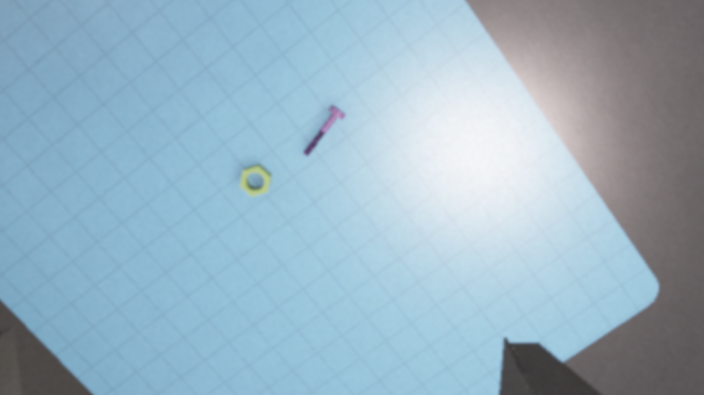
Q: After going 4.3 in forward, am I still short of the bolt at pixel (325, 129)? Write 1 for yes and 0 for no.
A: 1
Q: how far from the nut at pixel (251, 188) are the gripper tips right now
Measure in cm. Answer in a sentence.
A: From the end effector fingertips to the nut at pixel (251, 188) it is 27.1 cm.
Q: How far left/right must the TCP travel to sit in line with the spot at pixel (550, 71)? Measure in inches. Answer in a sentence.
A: The horizontal offset in the image from the tool tip to the spot at pixel (550, 71) is 5.9 in right.
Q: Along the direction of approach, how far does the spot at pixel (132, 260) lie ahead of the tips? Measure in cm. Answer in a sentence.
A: Along where the gripper points, the separation between its tips and the spot at pixel (132, 260) is 26.7 cm.
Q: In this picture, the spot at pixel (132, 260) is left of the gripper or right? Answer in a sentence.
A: Horizontally, the spot at pixel (132, 260) is offset from the gripper to the left.
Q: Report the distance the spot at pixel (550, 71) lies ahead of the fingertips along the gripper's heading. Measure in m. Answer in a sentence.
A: Counting only the direction the gripper points, the spot at pixel (550, 71) is ahead of the jaw tips by 0.277 m.
